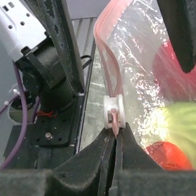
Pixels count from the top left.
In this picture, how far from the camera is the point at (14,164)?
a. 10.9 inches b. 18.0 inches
b. 18.0 inches
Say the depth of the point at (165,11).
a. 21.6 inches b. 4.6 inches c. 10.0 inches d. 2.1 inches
b. 4.6 inches
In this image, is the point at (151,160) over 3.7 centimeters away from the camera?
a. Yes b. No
a. Yes
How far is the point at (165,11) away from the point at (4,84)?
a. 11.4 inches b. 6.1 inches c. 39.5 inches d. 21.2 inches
d. 21.2 inches
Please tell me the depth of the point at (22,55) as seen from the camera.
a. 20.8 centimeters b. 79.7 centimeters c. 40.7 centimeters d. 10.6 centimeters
c. 40.7 centimeters
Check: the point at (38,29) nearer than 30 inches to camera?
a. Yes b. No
a. Yes
